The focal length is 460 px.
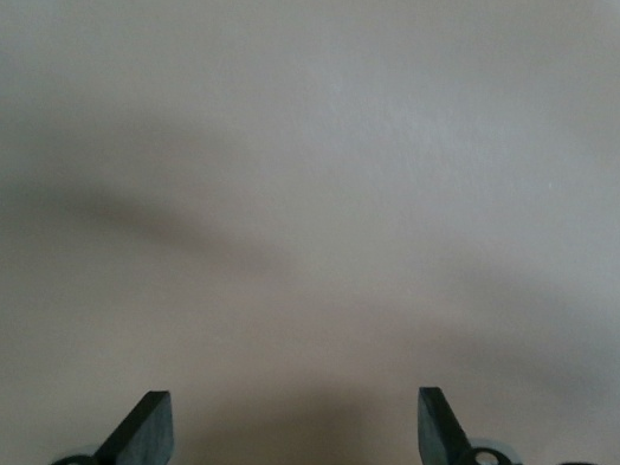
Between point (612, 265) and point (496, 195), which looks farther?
point (612, 265)

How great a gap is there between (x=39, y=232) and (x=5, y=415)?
0.166 meters

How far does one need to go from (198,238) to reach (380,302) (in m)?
0.172

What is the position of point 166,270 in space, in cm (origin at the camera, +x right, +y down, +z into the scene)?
(-11.8, 3.1, 38.2)

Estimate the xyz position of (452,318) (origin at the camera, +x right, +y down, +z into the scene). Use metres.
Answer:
(0.137, 0.083, 0.436)

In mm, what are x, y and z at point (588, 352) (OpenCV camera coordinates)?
(294, 126, 472)

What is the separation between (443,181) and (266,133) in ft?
0.520

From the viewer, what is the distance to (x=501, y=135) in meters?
0.396

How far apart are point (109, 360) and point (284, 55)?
0.956ft

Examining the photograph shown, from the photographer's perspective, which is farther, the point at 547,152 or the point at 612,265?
the point at 612,265

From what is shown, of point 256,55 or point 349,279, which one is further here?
point 349,279

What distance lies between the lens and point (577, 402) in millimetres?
487

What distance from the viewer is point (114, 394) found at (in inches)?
15.90

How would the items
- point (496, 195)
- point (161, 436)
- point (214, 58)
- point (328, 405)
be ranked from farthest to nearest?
point (328, 405)
point (496, 195)
point (214, 58)
point (161, 436)

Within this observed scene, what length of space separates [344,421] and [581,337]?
260mm

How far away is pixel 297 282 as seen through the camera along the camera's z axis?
402mm

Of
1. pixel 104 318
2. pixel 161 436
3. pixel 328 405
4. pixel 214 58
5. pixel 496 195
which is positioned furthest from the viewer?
pixel 328 405

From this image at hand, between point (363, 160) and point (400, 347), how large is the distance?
0.182 metres

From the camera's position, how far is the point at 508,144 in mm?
399

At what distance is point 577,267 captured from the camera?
44.3 cm

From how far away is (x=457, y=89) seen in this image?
380mm

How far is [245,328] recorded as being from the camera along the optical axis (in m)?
0.406

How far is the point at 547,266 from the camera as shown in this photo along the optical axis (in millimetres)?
437
